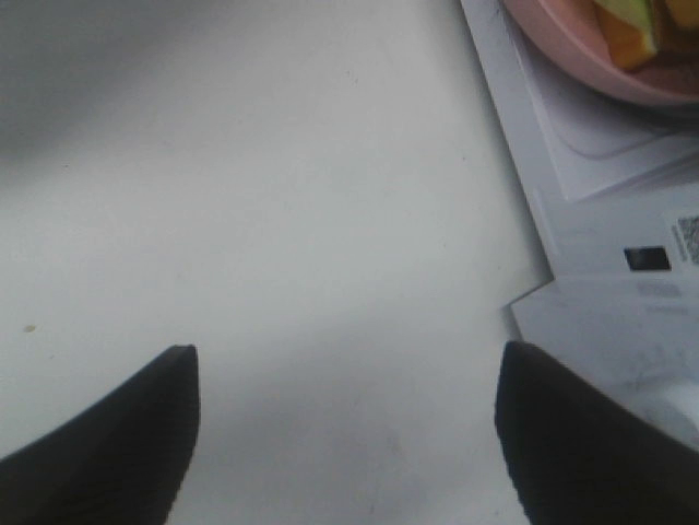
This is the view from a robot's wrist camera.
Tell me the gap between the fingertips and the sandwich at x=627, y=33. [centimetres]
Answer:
26.0
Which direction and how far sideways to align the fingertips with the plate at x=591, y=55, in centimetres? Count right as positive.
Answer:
11.3
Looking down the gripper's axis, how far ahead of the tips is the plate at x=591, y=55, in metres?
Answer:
0.161
